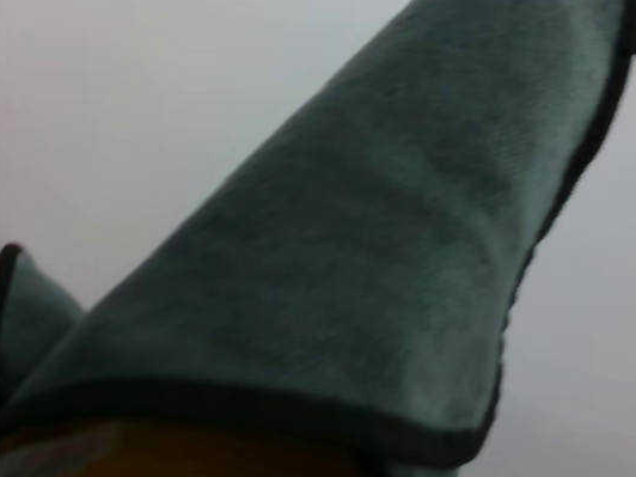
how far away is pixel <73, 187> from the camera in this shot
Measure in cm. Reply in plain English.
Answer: Maybe 44.3 centimetres.
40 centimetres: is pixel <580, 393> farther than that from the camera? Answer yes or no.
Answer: Yes
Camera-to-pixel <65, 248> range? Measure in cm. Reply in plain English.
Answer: 44.9 centimetres from the camera.
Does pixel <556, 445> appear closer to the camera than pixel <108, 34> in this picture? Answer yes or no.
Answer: No
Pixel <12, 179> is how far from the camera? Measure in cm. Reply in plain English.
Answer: Close to 41.7 centimetres.
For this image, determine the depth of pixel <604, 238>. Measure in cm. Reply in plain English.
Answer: 84.3 centimetres.
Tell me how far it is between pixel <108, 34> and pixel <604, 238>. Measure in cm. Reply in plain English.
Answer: 62.2 centimetres or so.
